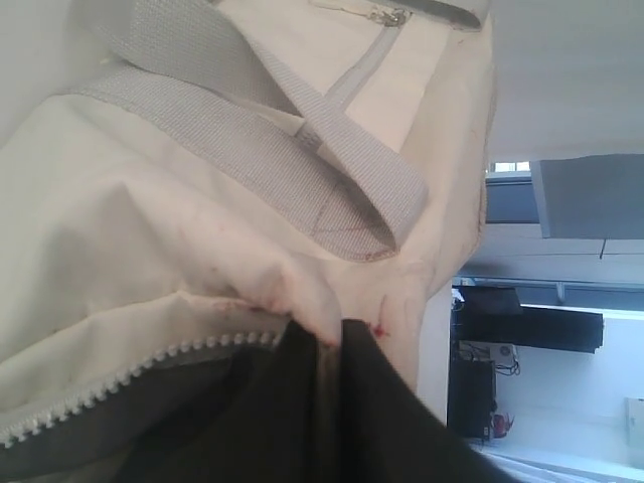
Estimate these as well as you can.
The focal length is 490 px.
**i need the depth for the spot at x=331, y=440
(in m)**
Approx. 0.097 m

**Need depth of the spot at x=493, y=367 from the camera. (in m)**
Approx. 3.588 m

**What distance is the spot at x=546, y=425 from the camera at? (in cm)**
Approx. 345.9 cm

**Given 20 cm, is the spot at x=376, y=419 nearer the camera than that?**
Yes

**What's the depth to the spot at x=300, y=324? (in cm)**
Approx. 11.3 cm

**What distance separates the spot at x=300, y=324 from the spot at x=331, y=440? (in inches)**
Approx. 1.0 in

